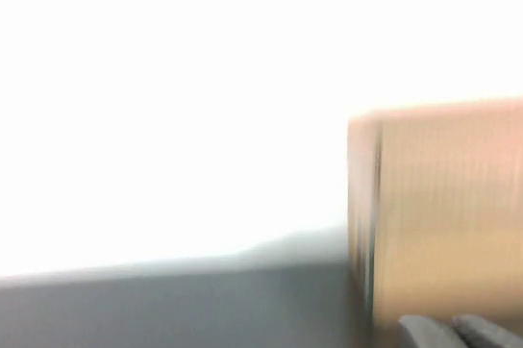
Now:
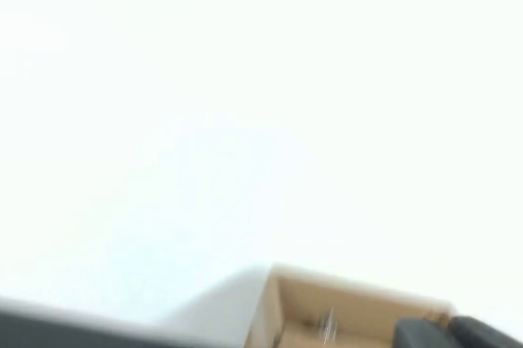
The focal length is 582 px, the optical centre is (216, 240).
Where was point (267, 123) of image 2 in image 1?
out of view
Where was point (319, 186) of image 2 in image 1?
[373, 11]
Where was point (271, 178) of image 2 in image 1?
[319, 20]
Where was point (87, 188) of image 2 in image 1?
[138, 104]
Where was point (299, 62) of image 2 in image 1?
out of view
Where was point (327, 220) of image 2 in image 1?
[394, 47]
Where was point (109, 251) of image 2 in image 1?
[180, 166]
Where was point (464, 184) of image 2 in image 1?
out of view
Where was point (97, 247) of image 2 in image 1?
[168, 166]
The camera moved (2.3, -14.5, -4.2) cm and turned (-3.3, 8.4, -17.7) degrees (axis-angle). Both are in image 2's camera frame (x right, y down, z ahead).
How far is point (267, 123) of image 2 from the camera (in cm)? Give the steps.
In image 1: out of view, so can't triangulate
Depth by eye ≈ 55.8 cm
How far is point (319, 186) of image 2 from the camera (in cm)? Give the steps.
In image 1: (373, 11)
Lens distortion: small
Without the rotation = (373, 11) rotated by (3.3, -8.4, 17.7) degrees = (354, 26)
Shift in y = 26 - 186 = -160 px
Pixels from centre = 26 - 240 = -214 px
Depth = (focal length · move down - pixels from centre · move ahead) / shift = (582 · (-14.5) - (-214) · (-4.2)) / (-160) = (-8439 - 898.8) / (-160) = -9337.8 / (-160) = 58.4 cm
